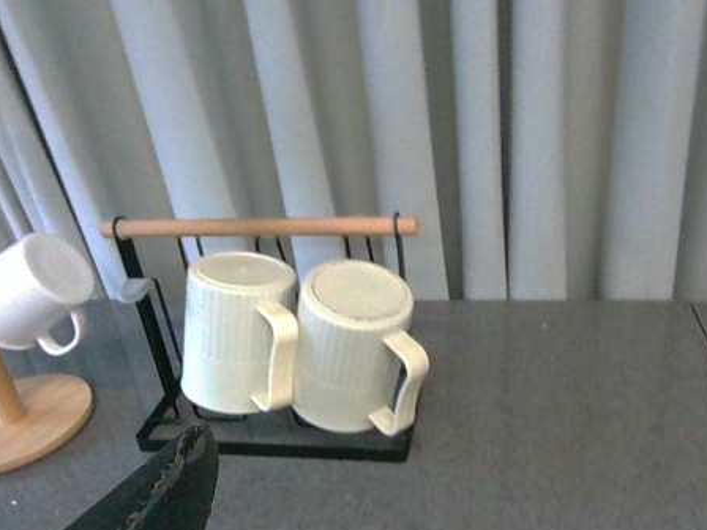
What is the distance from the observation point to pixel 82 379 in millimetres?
638

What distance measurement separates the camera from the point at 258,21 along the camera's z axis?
590 mm

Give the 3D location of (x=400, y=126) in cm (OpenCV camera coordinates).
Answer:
(4.6, -13.3, 61.5)

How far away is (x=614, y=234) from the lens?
2.113ft

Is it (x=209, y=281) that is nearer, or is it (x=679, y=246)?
(x=209, y=281)

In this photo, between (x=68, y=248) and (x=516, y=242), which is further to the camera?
(x=516, y=242)

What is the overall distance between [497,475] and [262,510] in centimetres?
17.4

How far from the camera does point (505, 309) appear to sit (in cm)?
66.4

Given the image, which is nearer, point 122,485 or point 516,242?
point 122,485

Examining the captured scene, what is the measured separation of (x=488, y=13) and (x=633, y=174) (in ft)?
0.690

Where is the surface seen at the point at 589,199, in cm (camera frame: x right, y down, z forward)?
(24.6, -6.9, 64.3)

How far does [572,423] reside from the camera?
1.622 feet

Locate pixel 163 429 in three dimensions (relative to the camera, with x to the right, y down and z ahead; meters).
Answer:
(-0.163, 0.142, 0.546)

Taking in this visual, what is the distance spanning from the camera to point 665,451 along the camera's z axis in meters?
0.453

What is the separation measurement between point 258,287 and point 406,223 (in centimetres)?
11.3

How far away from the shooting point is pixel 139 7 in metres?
0.600

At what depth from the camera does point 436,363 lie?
23.31 inches

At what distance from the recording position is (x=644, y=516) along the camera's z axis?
0.403 meters

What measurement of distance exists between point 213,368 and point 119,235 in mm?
140

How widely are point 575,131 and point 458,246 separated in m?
0.172

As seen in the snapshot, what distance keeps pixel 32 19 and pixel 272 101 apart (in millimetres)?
241

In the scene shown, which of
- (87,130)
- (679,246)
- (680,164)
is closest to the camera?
(680,164)

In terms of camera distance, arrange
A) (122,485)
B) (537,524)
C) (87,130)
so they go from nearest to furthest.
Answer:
(122,485)
(537,524)
(87,130)
